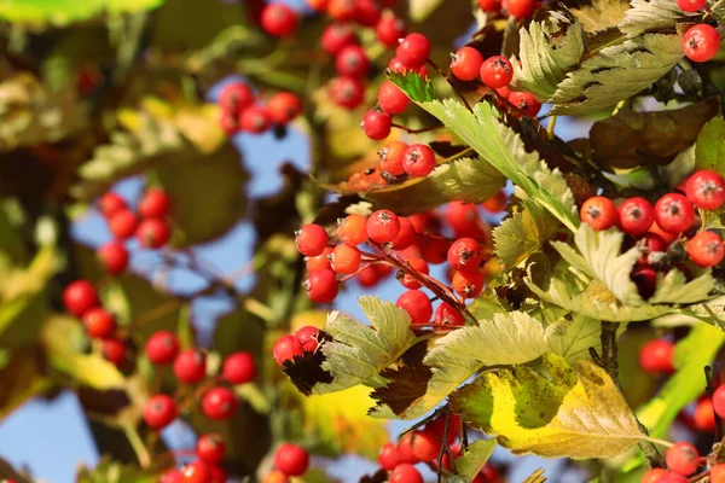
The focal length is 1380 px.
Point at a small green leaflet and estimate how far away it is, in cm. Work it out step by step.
Pixel: (616, 74)
Edges: (551, 110), (680, 41)
Apparent size = sqrt((680 - 551)^2 + (110 - 41)^2) = 146 px
True size ≈ 3.7 cm
Depth = focal length * true size / apparent size = 1380 * 3.7 / 146 = 35.0 cm
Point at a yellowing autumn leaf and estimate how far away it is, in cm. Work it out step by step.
Pixel: (550, 411)
Edges: (451, 399), (647, 437)
Apparent size = sqrt((647 - 451)^2 + (437 - 399)^2) = 200 px
True size ≈ 5.1 cm
Depth = focal length * true size / apparent size = 1380 * 5.1 / 200 = 35.2 cm
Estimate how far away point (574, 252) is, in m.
0.32
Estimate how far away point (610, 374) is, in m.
0.35
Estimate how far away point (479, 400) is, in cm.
35.7
